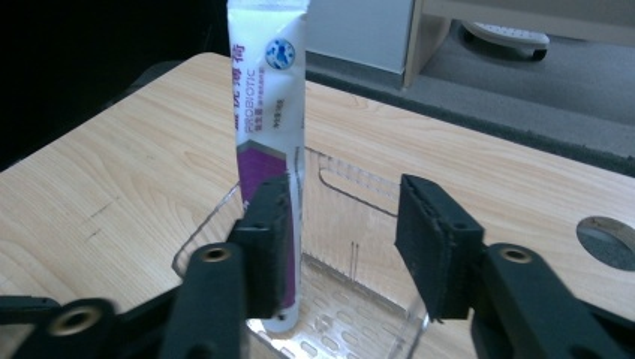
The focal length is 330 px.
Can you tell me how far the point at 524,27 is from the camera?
107.9 centimetres

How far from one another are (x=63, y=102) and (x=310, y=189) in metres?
1.456

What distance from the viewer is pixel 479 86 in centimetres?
144.3

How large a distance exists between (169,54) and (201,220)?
1.507 m

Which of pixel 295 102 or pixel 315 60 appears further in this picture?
pixel 315 60

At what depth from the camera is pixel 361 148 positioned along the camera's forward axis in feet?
1.137

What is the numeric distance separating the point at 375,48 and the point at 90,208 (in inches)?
52.33

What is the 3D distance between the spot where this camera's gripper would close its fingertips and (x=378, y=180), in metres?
0.065

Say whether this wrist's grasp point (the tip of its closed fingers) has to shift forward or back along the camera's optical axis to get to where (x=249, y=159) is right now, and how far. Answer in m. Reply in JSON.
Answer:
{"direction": "forward", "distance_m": 0.034}

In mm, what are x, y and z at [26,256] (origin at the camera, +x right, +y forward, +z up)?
(-253, 281, -67)

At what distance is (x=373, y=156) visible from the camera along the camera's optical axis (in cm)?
33.9

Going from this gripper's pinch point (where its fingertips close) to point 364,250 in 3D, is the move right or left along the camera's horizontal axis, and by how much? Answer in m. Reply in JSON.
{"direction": "right", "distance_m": 0.023}

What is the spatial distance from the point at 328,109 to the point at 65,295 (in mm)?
309

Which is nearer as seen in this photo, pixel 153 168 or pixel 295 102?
pixel 295 102

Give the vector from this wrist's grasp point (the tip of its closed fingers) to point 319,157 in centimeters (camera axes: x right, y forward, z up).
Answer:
(-0.7, 6.5, 1.8)

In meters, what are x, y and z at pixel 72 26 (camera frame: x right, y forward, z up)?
(-0.878, 1.161, 0.551)

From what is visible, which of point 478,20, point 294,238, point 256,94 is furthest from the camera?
point 478,20

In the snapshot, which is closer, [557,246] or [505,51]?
[557,246]

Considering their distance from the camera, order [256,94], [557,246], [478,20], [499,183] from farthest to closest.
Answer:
[478,20], [499,183], [557,246], [256,94]

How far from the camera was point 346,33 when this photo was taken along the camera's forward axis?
1.425 m

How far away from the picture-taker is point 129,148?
1.208 ft

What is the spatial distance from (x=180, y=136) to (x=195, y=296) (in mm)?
357

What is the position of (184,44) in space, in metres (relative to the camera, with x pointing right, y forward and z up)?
(-0.640, 1.571, 0.656)

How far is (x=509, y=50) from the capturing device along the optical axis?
1632 mm

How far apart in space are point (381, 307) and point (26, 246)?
312 mm

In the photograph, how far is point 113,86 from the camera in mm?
1374

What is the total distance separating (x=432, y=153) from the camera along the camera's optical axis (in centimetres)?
33.5
